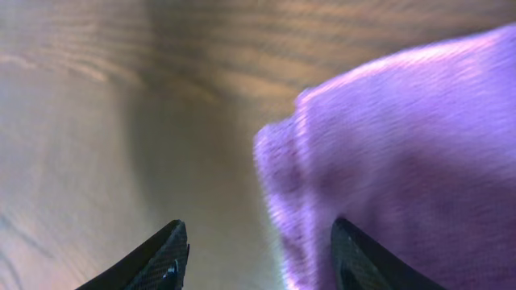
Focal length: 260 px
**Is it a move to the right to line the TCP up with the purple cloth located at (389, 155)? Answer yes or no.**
yes

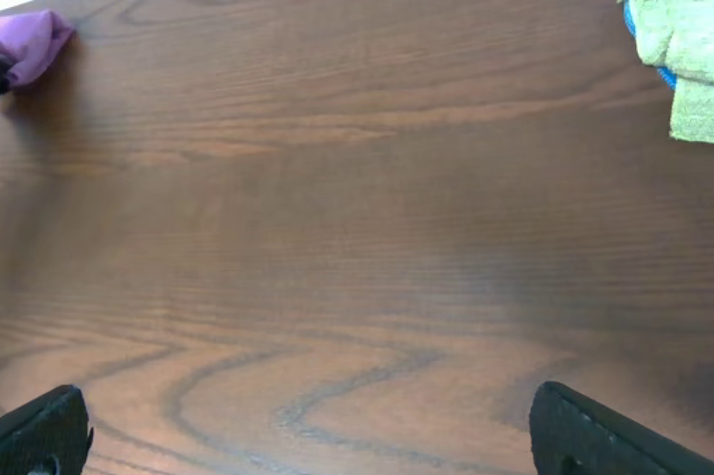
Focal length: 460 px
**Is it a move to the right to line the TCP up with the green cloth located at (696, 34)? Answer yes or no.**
yes

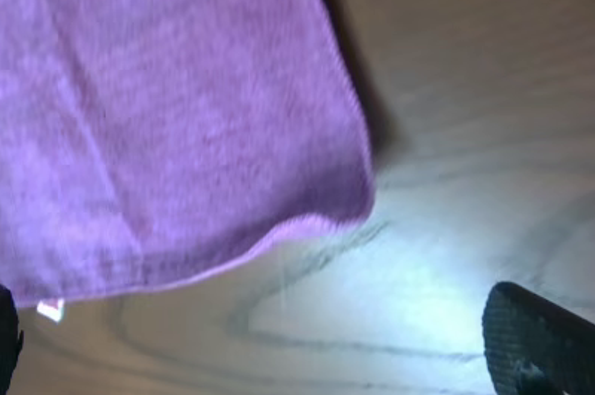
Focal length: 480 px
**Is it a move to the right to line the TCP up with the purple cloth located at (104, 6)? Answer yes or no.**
no

